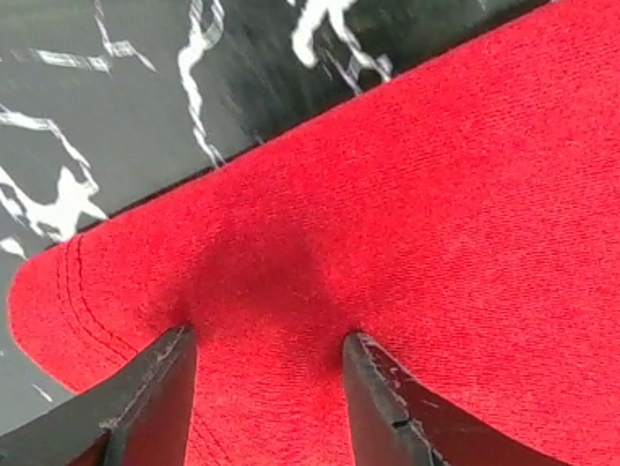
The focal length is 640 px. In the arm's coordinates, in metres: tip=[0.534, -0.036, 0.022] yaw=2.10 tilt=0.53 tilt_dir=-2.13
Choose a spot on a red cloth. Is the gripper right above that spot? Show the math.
Red cloth: pixel (551, 216)
Where the gripper would land: (269, 343)
Gap right in the image: about 0.057 m
Gap up in the image: about 0.036 m
Image right, in the arm's axes = (cos(yaw), sin(yaw)) = (cos(2.10), sin(2.10)) = (-0.505, 0.863)
Image up, in the arm's axes = (-sin(yaw), cos(yaw)) = (-0.863, -0.505)
Move = gap right * image right + gap up * image up = 0.057 * (-0.505, 0.863) + 0.036 * (-0.863, -0.505) = (-0.060, 0.031) m
Goal = tip + move = (0.534, -0.036) + (-0.060, 0.031) = (0.474, -0.005) m
Distance to move = sqrt((-0.060)^2 + 0.031^2) = 0.068 m
Lined up (within 0.02 m)? 0.068 >= 0.02, so no
